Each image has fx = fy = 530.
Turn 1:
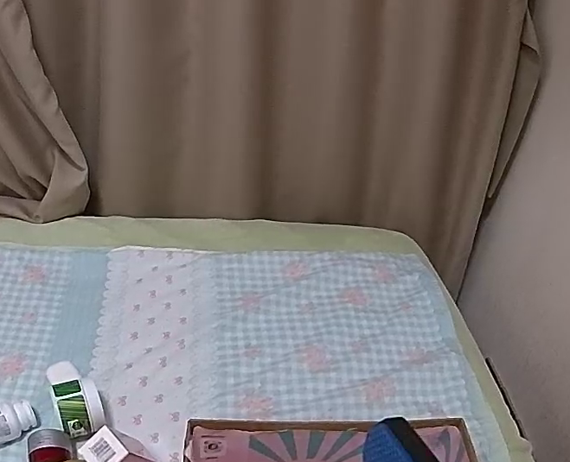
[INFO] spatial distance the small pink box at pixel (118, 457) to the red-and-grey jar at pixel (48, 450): 0.107 metres
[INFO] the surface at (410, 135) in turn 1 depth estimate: 1.055 metres
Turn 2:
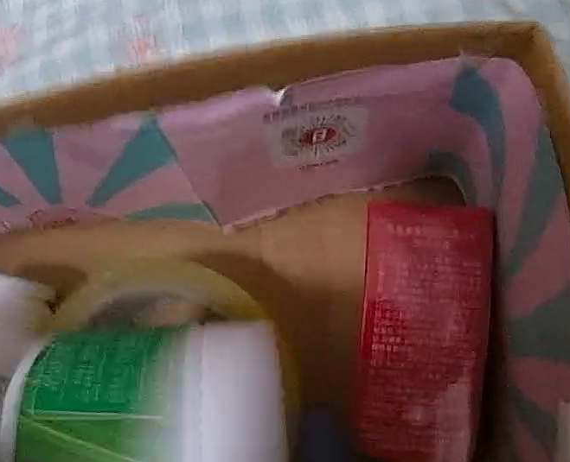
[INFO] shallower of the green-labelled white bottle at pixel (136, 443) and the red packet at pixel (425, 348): the green-labelled white bottle
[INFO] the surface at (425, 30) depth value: 0.114 metres
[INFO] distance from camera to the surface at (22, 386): 0.143 metres
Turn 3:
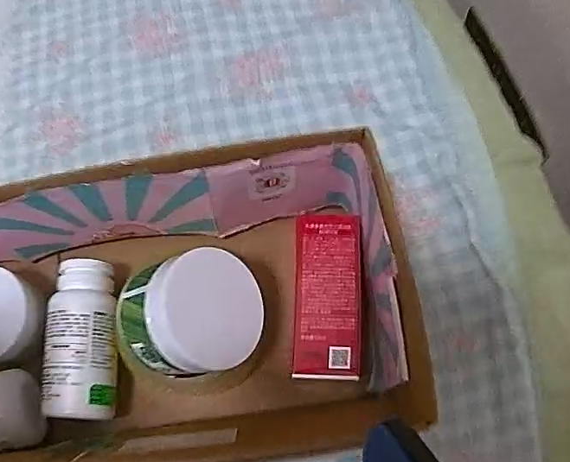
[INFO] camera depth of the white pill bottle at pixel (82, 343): 0.309 metres
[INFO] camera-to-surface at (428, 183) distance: 0.394 metres
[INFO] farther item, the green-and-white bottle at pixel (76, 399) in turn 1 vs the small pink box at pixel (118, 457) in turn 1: the green-and-white bottle
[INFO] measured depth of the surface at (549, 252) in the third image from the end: 0.881 metres
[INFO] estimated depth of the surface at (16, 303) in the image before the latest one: 0.177 metres
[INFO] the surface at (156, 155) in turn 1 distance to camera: 0.997 metres
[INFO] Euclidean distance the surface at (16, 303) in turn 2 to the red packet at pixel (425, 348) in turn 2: 0.144 metres
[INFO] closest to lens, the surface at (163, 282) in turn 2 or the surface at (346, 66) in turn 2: the surface at (346, 66) in turn 2
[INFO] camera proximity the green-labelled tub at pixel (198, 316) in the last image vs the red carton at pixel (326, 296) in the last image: the green-labelled tub
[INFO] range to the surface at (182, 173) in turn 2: 0.154 metres
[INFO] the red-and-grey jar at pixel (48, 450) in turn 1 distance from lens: 0.512 metres
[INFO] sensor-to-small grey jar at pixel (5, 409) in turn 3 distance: 0.283 metres
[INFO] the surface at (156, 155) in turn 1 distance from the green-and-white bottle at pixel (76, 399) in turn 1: 0.561 metres
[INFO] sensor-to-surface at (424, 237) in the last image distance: 0.381 metres
